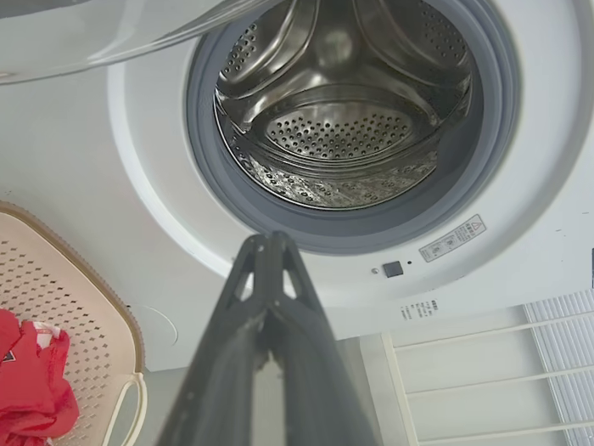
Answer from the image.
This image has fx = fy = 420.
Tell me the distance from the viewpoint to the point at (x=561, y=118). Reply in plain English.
In this image, the depth of the point at (x=561, y=118) is roughly 42.3 cm.
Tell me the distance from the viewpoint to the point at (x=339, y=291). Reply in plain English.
In this image, the depth of the point at (x=339, y=291) is roughly 58.3 cm.
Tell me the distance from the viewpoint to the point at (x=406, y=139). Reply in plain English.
In this image, the depth of the point at (x=406, y=139) is roughly 85.2 cm.
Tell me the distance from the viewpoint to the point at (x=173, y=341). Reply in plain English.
In this image, the depth of the point at (x=173, y=341) is roughly 66.1 cm.
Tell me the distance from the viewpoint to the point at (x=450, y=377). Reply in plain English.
In this image, the depth of the point at (x=450, y=377) is roughly 184.9 cm.
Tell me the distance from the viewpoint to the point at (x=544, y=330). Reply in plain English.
In this image, the depth of the point at (x=544, y=330) is roughly 172.0 cm.
